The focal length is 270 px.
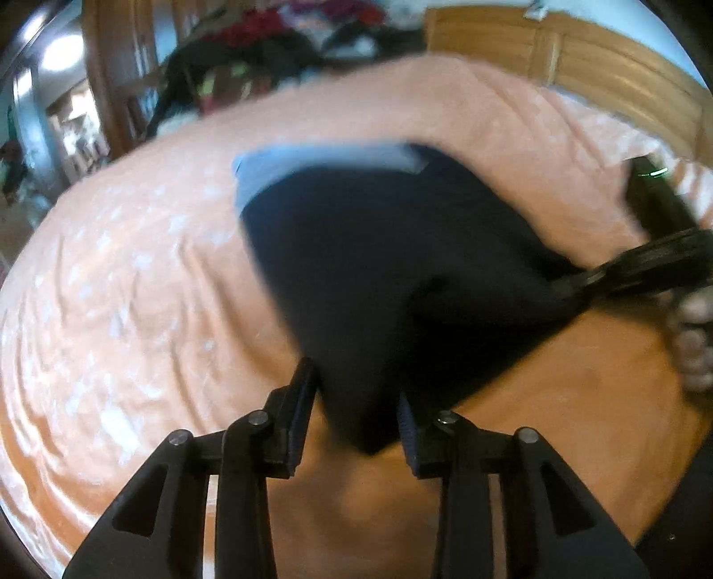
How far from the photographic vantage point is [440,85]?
0.569 m

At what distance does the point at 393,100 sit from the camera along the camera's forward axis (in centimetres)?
52.8

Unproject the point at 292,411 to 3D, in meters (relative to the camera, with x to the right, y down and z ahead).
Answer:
(-0.021, 0.036, 0.082)

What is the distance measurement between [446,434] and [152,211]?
16.06 inches

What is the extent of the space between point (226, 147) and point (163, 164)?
16.4cm

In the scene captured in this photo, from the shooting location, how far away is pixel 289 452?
0.066 metres

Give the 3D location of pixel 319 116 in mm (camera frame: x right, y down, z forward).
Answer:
(-79, -382, 487)

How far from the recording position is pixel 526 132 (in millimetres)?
390

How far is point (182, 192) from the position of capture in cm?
31.1

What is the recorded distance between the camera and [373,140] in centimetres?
38.1

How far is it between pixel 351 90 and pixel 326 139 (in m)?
0.438

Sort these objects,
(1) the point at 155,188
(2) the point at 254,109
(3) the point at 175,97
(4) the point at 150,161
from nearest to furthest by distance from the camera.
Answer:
(1) the point at 155,188, (4) the point at 150,161, (2) the point at 254,109, (3) the point at 175,97

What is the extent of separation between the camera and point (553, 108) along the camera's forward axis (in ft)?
1.380

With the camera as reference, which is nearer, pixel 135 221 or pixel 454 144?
pixel 135 221

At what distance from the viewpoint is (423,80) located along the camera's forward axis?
24.31 inches

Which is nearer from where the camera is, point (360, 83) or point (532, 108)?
point (532, 108)

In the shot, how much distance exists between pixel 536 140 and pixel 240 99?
144.5 cm
